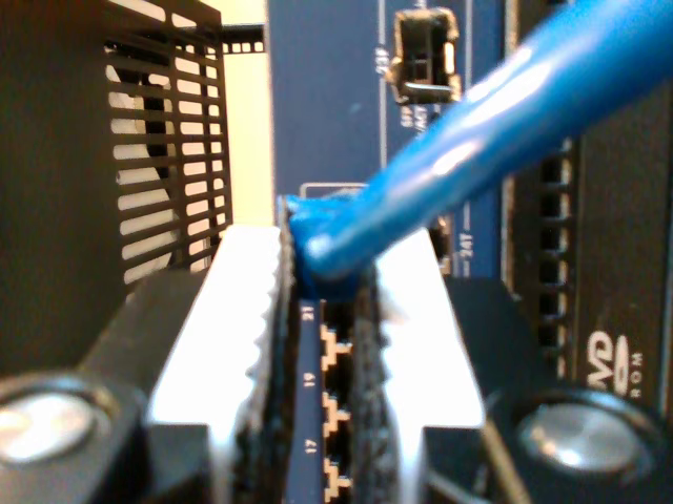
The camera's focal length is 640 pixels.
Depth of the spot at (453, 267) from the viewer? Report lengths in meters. 0.126 m
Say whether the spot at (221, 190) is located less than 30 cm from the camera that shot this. no
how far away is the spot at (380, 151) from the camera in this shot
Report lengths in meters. 0.123 m
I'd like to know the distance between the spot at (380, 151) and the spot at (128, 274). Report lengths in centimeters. 29.2 cm
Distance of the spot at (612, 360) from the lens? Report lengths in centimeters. 11.3 cm
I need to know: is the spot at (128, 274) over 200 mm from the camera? yes
